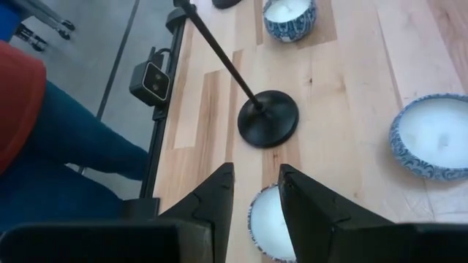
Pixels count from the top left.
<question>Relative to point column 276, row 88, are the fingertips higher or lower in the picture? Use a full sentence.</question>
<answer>In the picture, the fingertips appear lower than point column 276, row 88.</answer>
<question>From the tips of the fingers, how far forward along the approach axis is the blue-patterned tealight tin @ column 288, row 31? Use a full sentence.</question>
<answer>The fingertips would draw level with the blue-patterned tealight tin @ column 288, row 31 after a forward move of 205mm.</answer>
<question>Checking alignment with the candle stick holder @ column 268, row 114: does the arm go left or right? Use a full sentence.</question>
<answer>To bring the tool in line with the candle stick holder @ column 268, row 114, nudge it right.</answer>
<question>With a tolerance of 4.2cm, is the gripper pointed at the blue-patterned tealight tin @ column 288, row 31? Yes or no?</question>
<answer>no</answer>
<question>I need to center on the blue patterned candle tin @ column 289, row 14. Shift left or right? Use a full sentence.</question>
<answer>To center on the blue patterned candle tin @ column 289, row 14, the arm must translate right.</answer>
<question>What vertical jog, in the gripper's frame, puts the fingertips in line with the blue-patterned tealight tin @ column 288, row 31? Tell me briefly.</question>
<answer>Go 68mm up.</answer>
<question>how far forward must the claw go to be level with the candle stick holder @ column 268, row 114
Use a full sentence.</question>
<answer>Looking down the gripper's axis, the fingertips are behind the candle stick holder @ column 268, row 114 by 149mm.</answer>
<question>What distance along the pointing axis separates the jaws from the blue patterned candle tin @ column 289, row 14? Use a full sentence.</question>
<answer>The gripper's remaining advance to be level with the blue patterned candle tin @ column 289, row 14 is 207mm.</answer>
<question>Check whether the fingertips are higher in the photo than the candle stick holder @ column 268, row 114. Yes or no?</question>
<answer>No.</answer>
